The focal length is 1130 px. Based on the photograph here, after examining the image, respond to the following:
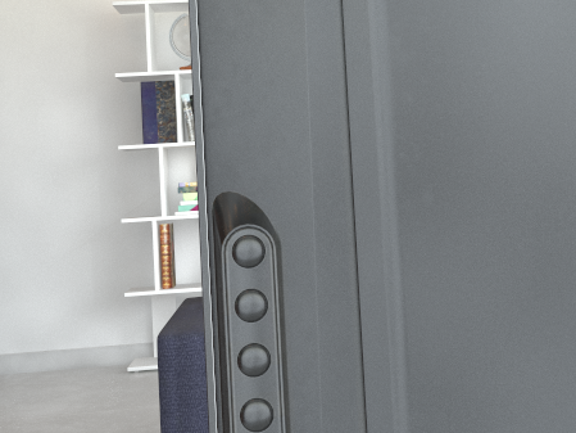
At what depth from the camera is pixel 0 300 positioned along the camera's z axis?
6.02m

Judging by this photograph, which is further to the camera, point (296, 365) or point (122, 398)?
point (122, 398)

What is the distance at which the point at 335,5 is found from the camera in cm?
45

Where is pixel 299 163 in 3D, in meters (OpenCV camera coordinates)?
(0.00, -0.02, 0.45)

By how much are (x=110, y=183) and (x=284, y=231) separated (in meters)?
5.63

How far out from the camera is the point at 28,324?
19.8 feet

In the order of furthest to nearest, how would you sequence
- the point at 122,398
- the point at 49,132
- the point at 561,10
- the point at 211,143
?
the point at 49,132 > the point at 122,398 > the point at 211,143 > the point at 561,10

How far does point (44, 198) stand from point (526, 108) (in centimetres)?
573

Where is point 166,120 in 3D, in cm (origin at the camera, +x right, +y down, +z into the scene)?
(-61, -49, 577)

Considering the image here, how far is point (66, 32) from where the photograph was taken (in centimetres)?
598

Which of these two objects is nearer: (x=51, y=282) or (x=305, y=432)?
(x=305, y=432)

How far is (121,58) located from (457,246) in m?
5.69

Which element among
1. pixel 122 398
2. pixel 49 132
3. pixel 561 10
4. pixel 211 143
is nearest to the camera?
pixel 561 10

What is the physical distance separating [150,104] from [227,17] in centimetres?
537

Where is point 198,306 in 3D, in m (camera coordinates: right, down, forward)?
(-0.27, 0.27, 3.63)

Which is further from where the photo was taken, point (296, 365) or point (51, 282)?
point (51, 282)

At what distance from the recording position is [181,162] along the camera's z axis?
6.01 metres

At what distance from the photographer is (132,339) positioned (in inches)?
237

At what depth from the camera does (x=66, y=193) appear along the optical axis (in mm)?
6006

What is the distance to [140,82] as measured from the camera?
5.77 metres

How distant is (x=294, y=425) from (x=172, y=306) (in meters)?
5.58

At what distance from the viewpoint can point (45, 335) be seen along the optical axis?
6.03 metres

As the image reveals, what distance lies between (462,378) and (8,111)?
5781mm
